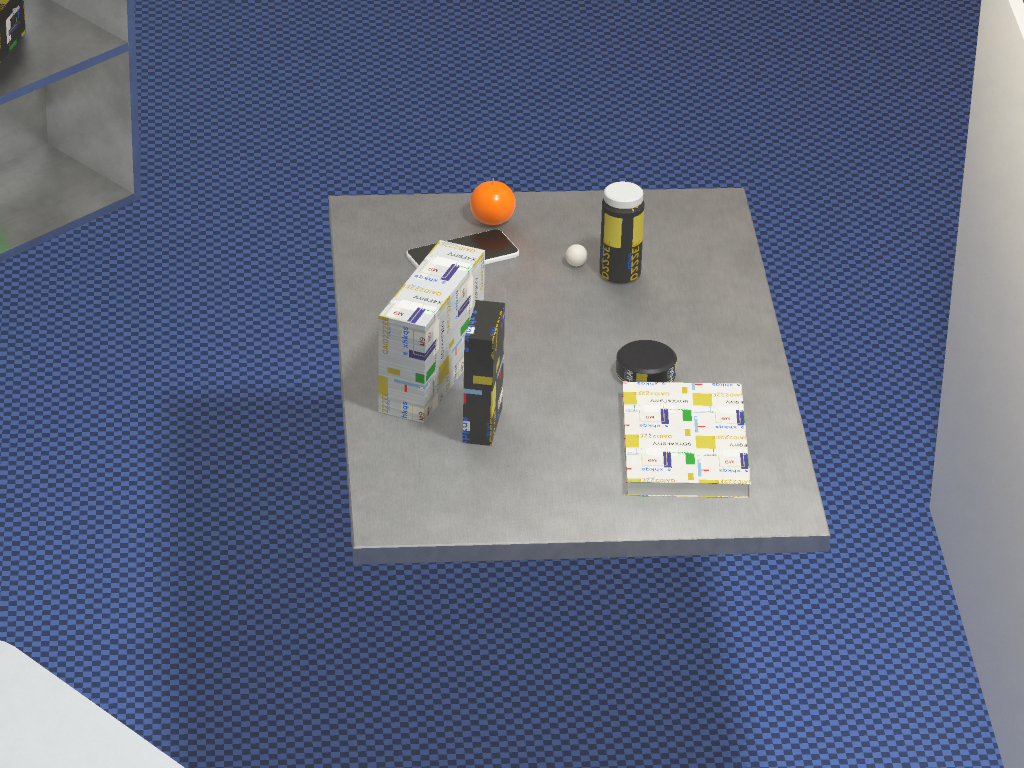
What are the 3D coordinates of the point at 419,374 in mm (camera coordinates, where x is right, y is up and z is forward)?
(-127, 13, 5211)

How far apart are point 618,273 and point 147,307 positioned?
1.34m

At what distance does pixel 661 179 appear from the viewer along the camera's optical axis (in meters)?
7.04

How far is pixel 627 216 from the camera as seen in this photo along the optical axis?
5.50 meters

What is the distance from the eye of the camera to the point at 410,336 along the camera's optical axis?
5183 millimetres

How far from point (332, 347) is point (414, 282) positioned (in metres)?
1.30

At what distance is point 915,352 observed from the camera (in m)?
6.57

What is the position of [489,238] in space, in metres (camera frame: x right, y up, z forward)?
(-0.033, 0.216, 5.649)

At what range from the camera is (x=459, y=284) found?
207.14 inches

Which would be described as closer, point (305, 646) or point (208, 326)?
point (305, 646)

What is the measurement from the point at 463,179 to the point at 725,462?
197.0 cm

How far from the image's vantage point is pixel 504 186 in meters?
5.68

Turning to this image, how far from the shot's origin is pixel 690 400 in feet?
17.30

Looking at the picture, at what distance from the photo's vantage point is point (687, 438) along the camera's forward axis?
519.6 cm

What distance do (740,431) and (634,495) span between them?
0.638 ft

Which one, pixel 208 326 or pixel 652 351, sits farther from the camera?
pixel 208 326

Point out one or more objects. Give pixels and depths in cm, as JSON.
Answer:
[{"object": "can", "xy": [646, 362], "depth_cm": 533.1}, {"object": "book", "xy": [685, 440], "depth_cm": 519.2}]

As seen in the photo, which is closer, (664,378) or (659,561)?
(664,378)
